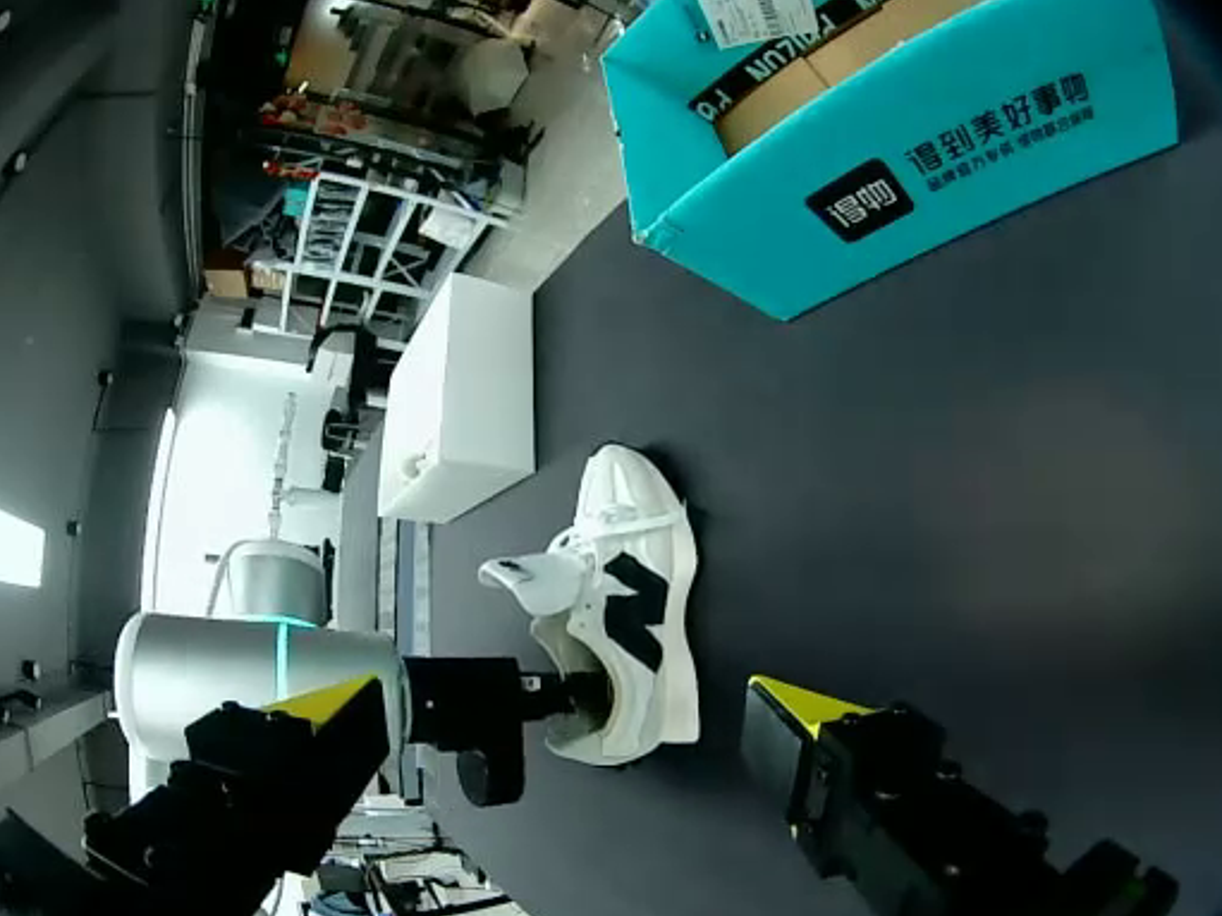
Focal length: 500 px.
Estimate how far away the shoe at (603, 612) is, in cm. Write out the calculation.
True size: about 14.5 cm
Edges: (538, 640), (694, 575)
Size in the image = sqrt((694 - 538)^2 + (640 - 575)^2) = 169 px
Distance = focal length * true size / size in the image = 500 * 14.5 / 169 = 42.9 cm
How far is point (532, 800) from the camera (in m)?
0.61
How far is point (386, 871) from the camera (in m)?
1.90
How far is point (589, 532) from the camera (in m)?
0.42
